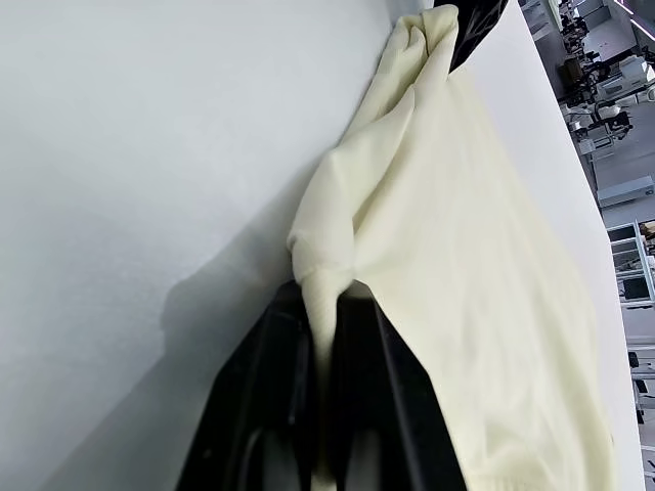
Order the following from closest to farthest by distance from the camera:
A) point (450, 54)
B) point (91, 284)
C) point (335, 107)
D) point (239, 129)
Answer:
point (91, 284) → point (239, 129) → point (335, 107) → point (450, 54)

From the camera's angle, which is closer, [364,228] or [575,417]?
[364,228]

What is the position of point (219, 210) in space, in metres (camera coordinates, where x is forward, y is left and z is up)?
(0.084, 0.029, 0.014)

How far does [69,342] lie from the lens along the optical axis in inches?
2.61

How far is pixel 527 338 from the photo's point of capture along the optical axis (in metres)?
0.198

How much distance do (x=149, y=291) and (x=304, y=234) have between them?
40mm

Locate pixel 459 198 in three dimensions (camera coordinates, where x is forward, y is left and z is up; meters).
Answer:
(0.175, -0.074, 0.036)

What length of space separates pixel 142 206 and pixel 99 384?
0.134ft

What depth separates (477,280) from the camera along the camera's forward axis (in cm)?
18.1

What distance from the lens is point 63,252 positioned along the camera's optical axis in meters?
0.066

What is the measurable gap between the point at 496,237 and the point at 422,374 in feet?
0.633

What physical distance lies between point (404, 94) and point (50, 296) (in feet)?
0.499

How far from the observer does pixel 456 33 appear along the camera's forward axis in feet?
0.610

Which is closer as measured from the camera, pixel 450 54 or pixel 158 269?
pixel 158 269

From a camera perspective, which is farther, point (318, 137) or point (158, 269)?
point (318, 137)

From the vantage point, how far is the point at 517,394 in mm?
177

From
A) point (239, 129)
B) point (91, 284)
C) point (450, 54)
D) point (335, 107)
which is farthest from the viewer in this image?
point (450, 54)

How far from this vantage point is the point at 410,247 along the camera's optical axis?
131 millimetres

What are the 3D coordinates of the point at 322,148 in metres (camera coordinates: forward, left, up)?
(0.117, 0.002, 0.043)

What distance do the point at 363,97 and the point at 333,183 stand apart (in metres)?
0.077

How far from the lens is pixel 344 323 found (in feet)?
0.219

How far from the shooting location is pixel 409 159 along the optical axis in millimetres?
138

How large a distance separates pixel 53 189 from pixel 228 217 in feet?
0.121
